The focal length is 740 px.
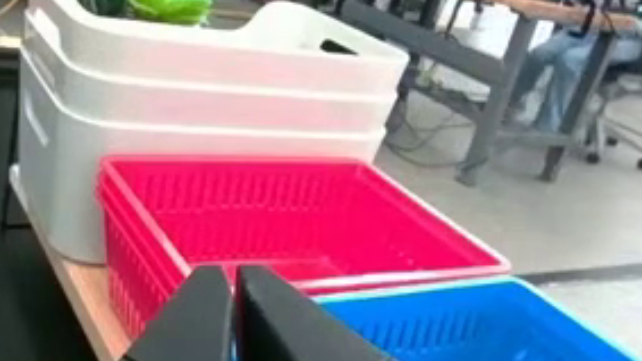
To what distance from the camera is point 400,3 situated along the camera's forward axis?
4.049m

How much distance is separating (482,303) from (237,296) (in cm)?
25.2

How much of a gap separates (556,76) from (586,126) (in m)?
0.758

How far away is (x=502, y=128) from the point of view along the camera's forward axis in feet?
12.496

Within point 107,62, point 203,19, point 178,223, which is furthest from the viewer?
point 203,19

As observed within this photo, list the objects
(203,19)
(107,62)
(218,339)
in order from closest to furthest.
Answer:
(218,339) < (107,62) < (203,19)

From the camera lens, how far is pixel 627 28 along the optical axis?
3.565 m

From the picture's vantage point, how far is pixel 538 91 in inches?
156.23

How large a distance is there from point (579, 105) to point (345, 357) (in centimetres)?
399.9

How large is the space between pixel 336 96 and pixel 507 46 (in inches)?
130.81

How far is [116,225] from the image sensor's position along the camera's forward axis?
0.338m

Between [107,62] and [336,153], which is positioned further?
[336,153]

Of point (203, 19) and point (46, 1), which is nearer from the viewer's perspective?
point (46, 1)

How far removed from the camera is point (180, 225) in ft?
1.274

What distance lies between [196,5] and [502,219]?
2764 mm

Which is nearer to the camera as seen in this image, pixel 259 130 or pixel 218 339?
pixel 218 339

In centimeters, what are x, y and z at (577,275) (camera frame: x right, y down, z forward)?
(89.2, 34.1, 287.0)

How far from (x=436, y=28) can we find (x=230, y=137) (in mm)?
3797

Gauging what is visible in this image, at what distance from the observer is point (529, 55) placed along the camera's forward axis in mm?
3767

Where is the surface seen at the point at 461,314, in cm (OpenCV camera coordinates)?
(5.7, 5.7, 33.0)

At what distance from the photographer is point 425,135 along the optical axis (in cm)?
399.2

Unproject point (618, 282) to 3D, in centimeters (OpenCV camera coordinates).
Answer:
(104.2, 36.8, 291.3)

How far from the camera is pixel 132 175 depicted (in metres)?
0.360
